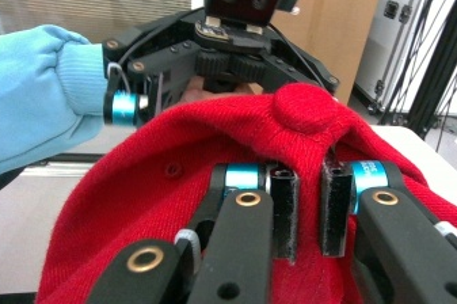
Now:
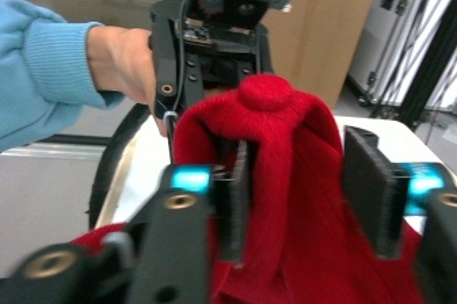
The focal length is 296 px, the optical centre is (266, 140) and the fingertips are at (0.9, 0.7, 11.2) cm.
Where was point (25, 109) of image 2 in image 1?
[56, 121]
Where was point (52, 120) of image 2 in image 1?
[78, 131]
